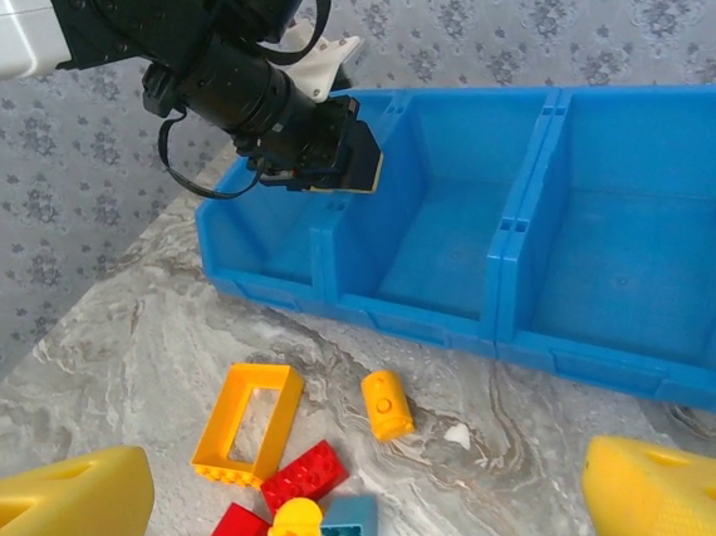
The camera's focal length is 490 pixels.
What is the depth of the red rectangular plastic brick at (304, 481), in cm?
36.8
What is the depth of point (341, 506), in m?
0.358
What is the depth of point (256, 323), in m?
0.523
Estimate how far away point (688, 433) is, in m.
0.340
